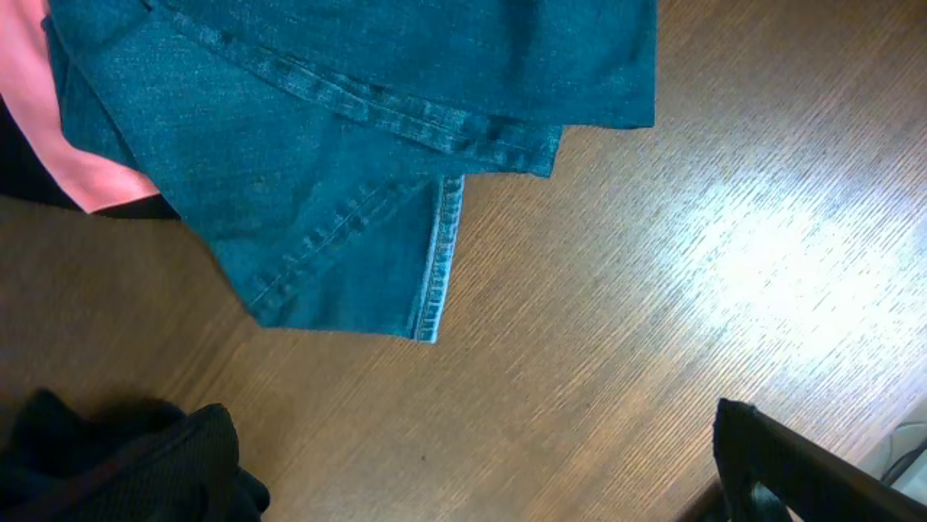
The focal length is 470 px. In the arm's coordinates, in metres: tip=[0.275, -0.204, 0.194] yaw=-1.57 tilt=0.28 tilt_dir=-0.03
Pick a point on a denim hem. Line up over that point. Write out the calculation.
Denim hem: at (452, 183)
Where the gripper would land: (458, 267)
Gap right in the picture ≈ -0.004 m
Gap up in the picture ≈ 0.051 m
Picture right, in the arm's axes = (cos(yaw), sin(yaw)) = (cos(-1.57), sin(-1.57)) = (0.001, -1.000)
Picture up, in the arm's axes = (-sin(yaw), cos(yaw)) = (1.000, 0.001)
Move = gap right × picture right + gap up × picture up = -0.004 × (0.001, -1.000) + 0.051 × (1.000, 0.001) = (0.051, 0.004) m
New position = tip + move = (0.275, -0.204) + (0.051, 0.004) = (0.326, -0.200) m
Length of the move = √(0.051² + 0.004²) = 0.051 m
Lined up before moving (within 0.02 m)? 0.051 ≥ 0.02, so no
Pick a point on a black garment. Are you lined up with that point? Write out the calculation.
Black garment: at (26, 181)
Where the gripper would land: (458, 267)
Gap right in the picture ≈ -0.220 m
Gap up in the picture ≈ 0.052 m
Picture right, in the arm's axes = (cos(yaw), sin(yaw)) = (cos(-1.57), sin(-1.57)) = (0.001, -1.000)
Picture up, in the arm's axes = (-sin(yaw), cos(yaw)) = (1.000, 0.001)
Move = gap right × picture right + gap up × picture up = -0.220 × (0.001, -1.000) + 0.052 × (1.000, 0.001) = (0.052, 0.220) m
New position = tip + move = (0.275, -0.204) + (0.052, 0.220) = (0.327, 0.016) m
Length of the move = √(0.052² + 0.220²) = 0.226 m
Lined up (within 0.02 m)? 0.226 ≥ 0.02, so no
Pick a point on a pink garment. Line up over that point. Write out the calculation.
Pink garment: at (97, 181)
Where the gripper would land: (458, 267)
Gap right in the picture ≈ -0.183 m
Gap up in the picture ≈ 0.052 m
Picture right, in the arm's axes = (cos(yaw), sin(yaw)) = (cos(-1.57), sin(-1.57)) = (0.001, -1.000)
Picture up, in the arm's axes = (-sin(yaw), cos(yaw)) = (1.000, 0.001)
Move = gap right × picture right + gap up × picture up = -0.183 × (0.001, -1.000) + 0.052 × (1.000, 0.001) = (0.052, 0.183) m
New position = tip + move = (0.275, -0.204) + (0.052, 0.183) = (0.327, -0.021) m
Length of the move = √(0.052² + 0.183²) = 0.190 m
Lined up before moving (within 0.02 m)? 0.190 ≥ 0.02, so no
